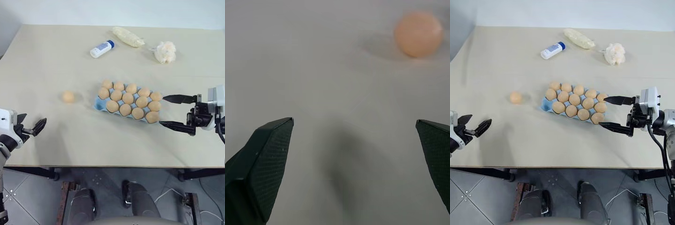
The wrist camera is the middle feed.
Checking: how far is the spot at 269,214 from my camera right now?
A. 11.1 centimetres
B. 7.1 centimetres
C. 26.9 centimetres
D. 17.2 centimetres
B
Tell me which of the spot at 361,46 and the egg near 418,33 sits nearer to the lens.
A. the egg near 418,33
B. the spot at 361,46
A
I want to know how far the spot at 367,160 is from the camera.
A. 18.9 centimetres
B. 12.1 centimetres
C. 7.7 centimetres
B
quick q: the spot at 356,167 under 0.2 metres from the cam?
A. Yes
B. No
A
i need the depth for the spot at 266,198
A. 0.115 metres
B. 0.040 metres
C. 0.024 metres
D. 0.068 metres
D
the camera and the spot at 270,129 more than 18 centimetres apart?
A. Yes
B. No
B
